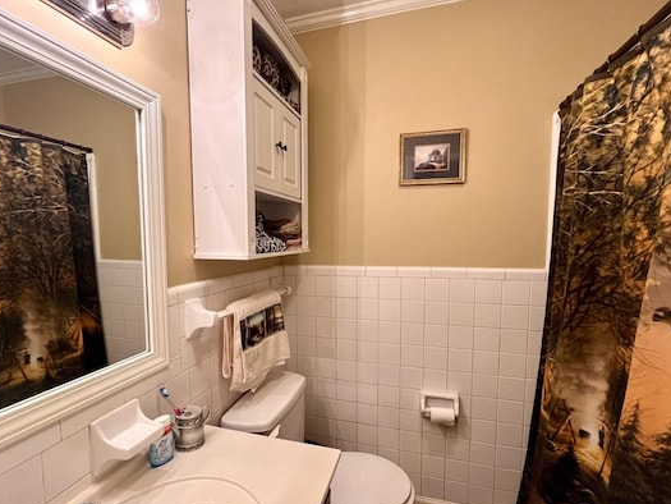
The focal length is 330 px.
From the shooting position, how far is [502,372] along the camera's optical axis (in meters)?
1.56

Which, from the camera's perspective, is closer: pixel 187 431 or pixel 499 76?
pixel 187 431

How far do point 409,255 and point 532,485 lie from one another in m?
1.05

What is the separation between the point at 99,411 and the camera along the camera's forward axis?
30.8 inches

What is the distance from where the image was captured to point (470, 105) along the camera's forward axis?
61.6 inches

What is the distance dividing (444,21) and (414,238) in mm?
1003

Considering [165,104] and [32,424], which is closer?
[32,424]

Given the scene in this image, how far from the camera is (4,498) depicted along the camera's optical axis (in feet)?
1.95

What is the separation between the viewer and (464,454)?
1.61 m

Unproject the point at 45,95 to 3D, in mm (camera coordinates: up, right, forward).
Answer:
(340, -635, 723)

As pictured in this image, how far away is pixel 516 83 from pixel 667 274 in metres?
1.19

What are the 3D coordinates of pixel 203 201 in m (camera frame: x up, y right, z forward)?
(0.17, -0.45, 1.13)

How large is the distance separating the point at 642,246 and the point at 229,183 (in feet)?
3.79

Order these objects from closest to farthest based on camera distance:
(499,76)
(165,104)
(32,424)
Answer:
(32,424)
(165,104)
(499,76)

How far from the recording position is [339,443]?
1791mm

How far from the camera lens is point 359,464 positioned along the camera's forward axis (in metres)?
1.39

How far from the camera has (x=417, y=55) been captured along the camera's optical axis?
5.30 ft

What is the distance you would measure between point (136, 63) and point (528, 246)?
5.33 ft

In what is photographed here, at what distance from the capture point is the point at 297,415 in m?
1.45

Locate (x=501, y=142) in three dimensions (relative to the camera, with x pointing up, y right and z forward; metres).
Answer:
(0.49, 0.75, 1.54)

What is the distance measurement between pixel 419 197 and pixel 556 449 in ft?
3.66

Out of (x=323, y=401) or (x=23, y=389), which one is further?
(x=323, y=401)

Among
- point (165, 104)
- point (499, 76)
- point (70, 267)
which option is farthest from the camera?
point (499, 76)
